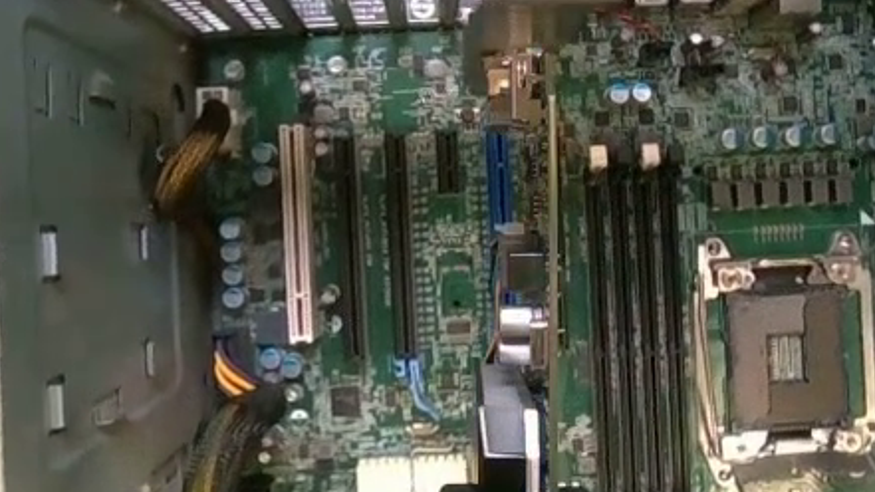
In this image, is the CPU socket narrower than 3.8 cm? No
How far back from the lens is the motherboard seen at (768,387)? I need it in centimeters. Roughly 32.0 cm
